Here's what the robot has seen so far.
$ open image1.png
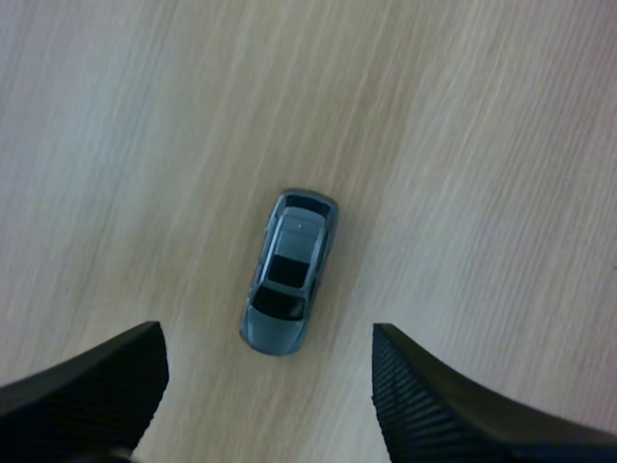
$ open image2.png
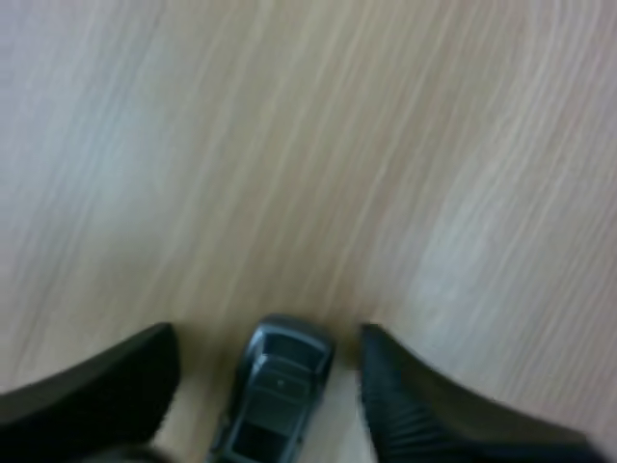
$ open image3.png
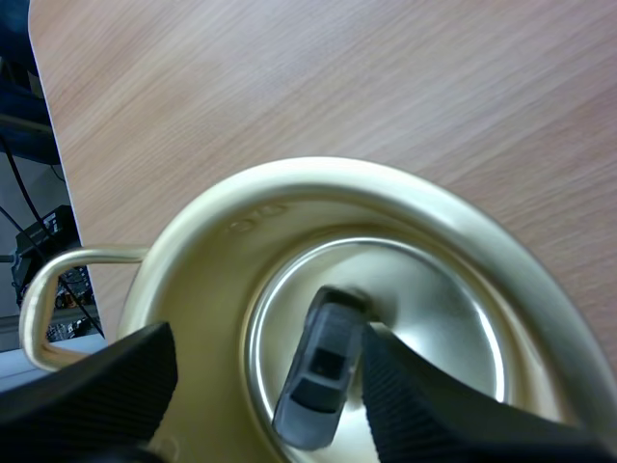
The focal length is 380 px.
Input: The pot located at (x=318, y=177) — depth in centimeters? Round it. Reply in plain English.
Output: From the lens, the pot located at (x=318, y=177) is about 11cm away.
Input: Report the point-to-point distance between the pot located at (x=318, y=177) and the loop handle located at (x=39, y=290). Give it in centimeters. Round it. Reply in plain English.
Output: A string stretched from the pot located at (x=318, y=177) to the loop handle located at (x=39, y=290) would measure 10cm.
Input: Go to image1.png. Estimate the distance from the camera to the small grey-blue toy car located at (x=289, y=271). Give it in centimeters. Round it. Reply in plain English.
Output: The estimated depth of the small grey-blue toy car located at (x=289, y=271) from the camera is 14cm.
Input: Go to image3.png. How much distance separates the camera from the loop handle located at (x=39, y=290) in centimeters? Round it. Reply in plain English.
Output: The loop handle located at (x=39, y=290) sits 13cm from the camera.
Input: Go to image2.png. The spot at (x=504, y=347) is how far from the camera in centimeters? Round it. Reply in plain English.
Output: The distance from the camera to the spot at (x=504, y=347) is 11cm.
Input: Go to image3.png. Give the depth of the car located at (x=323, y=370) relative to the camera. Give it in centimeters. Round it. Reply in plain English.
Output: The depth of the car located at (x=323, y=370) is 14cm.
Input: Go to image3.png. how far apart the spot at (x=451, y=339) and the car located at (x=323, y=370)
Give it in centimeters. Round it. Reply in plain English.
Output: Taking depth into account, the spot at (x=451, y=339) and the car located at (x=323, y=370) are 5cm apart.
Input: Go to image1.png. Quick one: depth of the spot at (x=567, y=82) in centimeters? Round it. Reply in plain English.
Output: The spot at (x=567, y=82) appears at a camera distance of 16cm.
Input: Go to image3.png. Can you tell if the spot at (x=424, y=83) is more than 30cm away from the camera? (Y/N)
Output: N.
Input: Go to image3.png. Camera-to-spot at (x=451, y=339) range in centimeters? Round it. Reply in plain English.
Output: Along the camera's viewing axis, the spot at (x=451, y=339) is 15cm out.
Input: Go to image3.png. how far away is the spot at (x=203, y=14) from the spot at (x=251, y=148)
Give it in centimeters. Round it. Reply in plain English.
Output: The distance separating the spot at (x=251, y=148) and the spot at (x=203, y=14) is roughly 9cm.
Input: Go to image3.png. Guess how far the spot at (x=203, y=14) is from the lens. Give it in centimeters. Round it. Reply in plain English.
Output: The range from the camera to the spot at (x=203, y=14) is 21cm.
